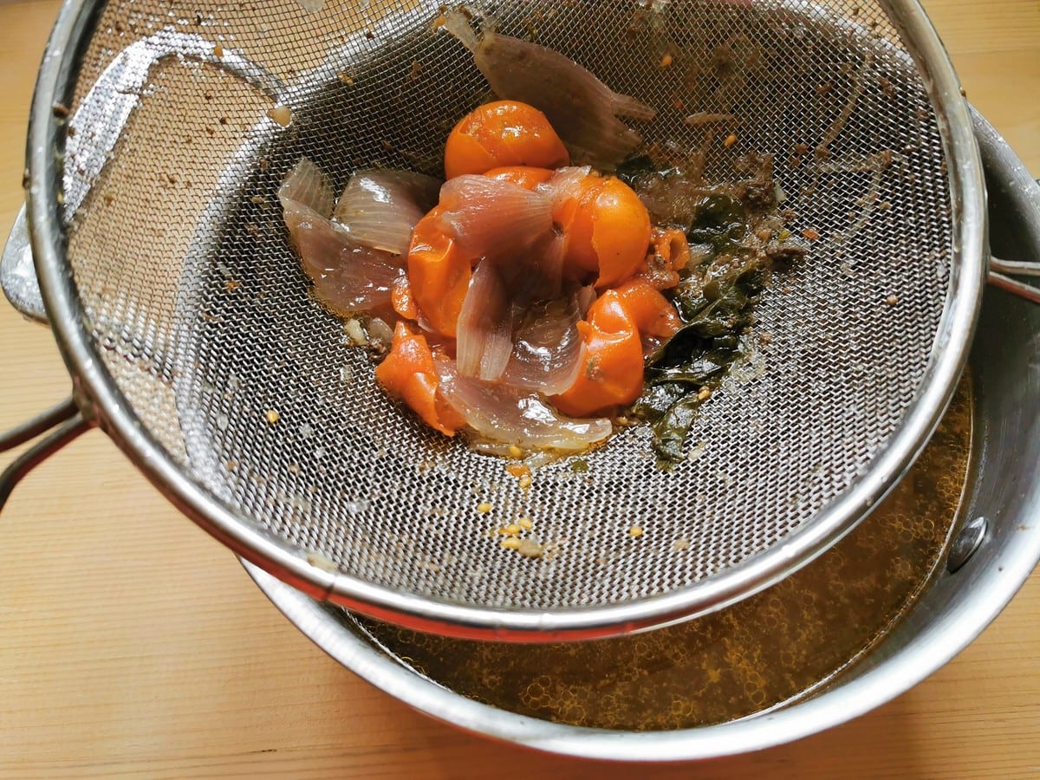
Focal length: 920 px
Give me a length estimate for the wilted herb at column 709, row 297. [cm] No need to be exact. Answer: 7 centimeters
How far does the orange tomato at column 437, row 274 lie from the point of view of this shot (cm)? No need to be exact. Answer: 19 centimeters
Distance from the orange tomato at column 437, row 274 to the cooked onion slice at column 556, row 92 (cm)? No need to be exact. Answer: 5 centimeters
